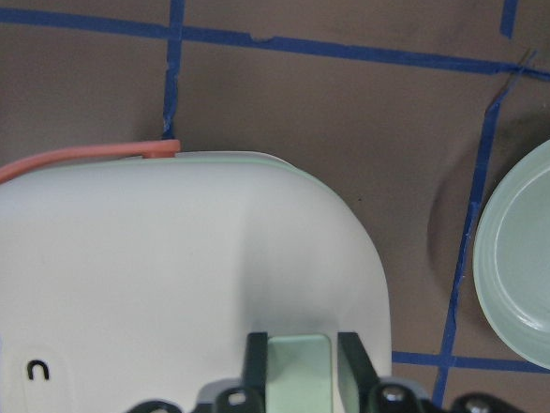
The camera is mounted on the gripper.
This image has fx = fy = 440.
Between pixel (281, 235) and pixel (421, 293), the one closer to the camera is pixel (281, 235).
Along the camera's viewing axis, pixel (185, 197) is 16 cm out.
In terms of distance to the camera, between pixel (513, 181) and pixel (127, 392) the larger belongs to pixel (513, 181).
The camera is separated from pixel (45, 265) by 16 cm.
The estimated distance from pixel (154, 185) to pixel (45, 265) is 5 cm.
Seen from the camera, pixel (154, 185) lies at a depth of 16 cm.
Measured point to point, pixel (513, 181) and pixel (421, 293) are 11 cm apart.
